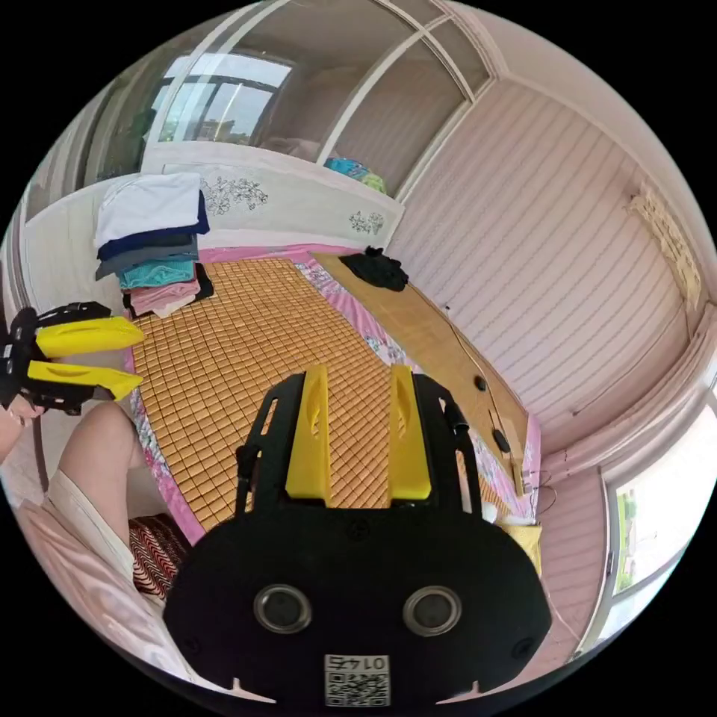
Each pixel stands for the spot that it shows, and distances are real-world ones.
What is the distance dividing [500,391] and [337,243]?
154.9 cm

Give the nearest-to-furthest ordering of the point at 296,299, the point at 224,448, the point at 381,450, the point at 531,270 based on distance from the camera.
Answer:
the point at 224,448, the point at 381,450, the point at 296,299, the point at 531,270

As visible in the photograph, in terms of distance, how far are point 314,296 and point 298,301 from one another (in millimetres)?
98

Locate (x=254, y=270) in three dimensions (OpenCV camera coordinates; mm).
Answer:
(-484, -436, 830)

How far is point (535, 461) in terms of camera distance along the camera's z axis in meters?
1.033

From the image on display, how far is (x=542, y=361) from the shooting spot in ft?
4.032

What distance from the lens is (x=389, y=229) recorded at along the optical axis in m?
1.517

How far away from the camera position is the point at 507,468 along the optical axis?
840 millimetres

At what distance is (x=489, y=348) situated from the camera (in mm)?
1481

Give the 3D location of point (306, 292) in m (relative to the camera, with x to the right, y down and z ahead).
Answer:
(-0.245, -0.338, 0.907)

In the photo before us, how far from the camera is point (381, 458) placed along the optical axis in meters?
0.590

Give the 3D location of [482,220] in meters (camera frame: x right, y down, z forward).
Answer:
(0.887, -1.055, 1.151)

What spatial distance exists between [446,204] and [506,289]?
79.7 centimetres

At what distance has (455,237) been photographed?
1326mm

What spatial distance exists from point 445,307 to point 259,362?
4.925 feet

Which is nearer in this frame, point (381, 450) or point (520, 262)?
point (381, 450)

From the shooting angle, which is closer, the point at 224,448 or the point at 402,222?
the point at 224,448

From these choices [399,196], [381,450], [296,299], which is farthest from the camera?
[399,196]

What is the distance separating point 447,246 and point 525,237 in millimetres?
609

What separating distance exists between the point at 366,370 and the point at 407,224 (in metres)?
1.452

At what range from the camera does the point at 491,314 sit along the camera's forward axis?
54.38 inches

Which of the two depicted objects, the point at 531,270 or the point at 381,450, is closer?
the point at 381,450

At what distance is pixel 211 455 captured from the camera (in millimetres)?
379
